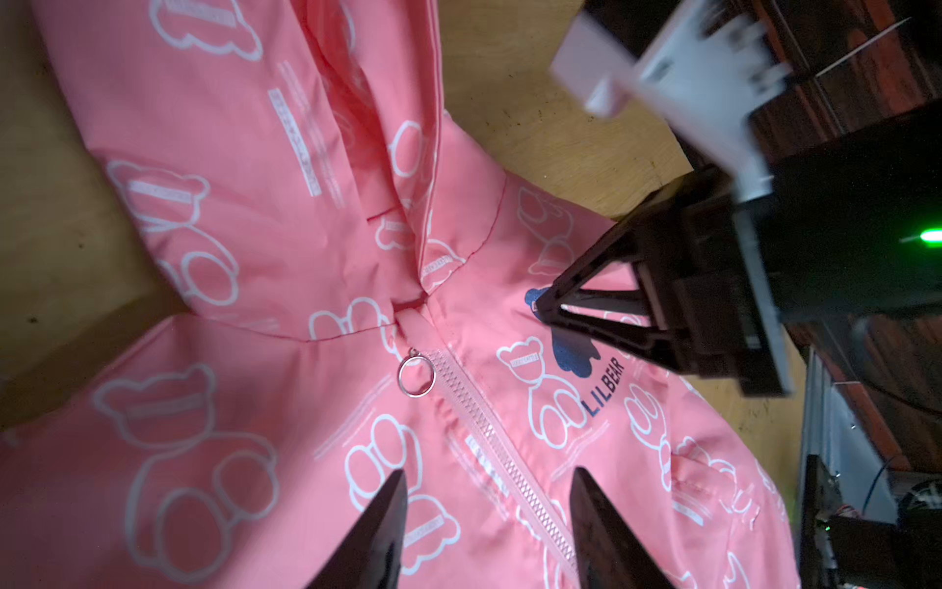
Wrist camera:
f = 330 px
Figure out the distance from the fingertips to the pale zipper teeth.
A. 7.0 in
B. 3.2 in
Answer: B. 3.2 in
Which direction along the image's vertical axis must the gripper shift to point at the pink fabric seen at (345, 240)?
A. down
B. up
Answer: B. up
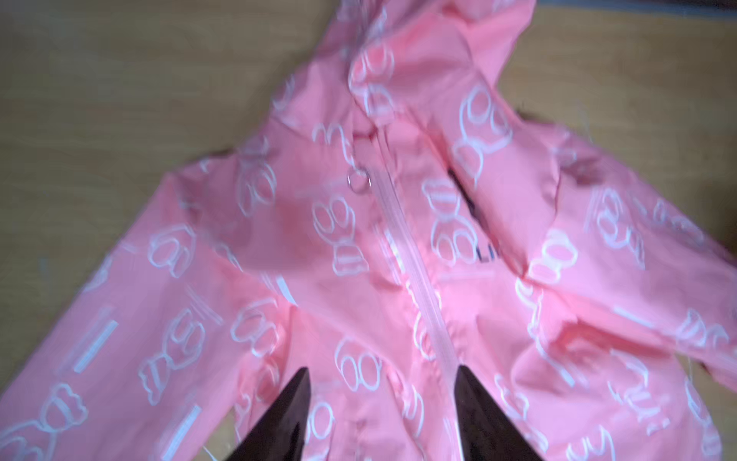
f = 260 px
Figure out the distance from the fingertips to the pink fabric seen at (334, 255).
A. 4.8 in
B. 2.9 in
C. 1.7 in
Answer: A. 4.8 in
